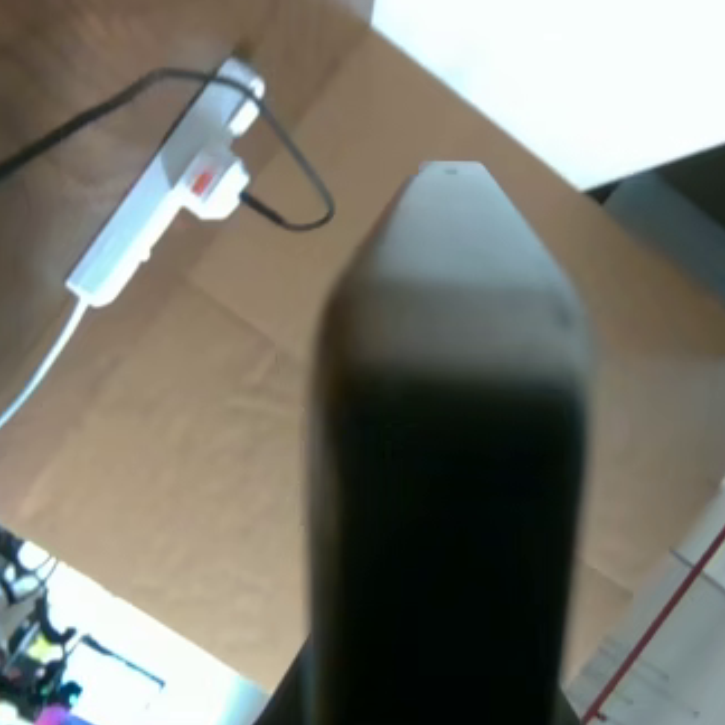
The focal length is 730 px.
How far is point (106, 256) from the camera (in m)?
0.519
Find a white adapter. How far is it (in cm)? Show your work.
Position in the image: (198, 175)
Opposite edges: (107, 303), (252, 101)
Apparent span = √((252 − 107)² + (303 − 101)²) = 249 px
Real span ≈ 18.9 cm
Depth = focal length × real span / apparent span = 730 × 18.9 / 249 = 55.4 cm
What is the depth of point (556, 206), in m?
0.976
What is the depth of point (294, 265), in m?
0.961
